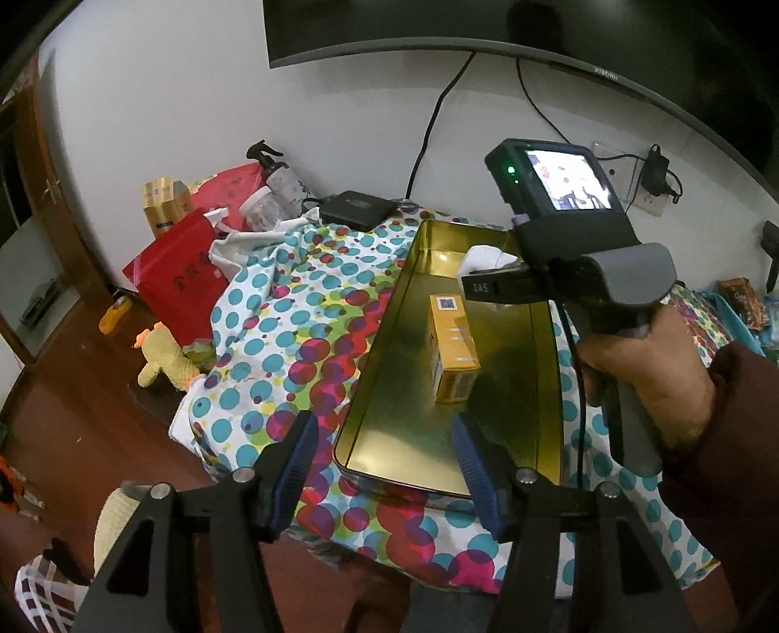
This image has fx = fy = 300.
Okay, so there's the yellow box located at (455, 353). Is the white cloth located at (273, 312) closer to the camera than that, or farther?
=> Farther.
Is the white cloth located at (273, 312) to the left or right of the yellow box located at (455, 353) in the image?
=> Left.
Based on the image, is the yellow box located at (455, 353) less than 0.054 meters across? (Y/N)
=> Y.
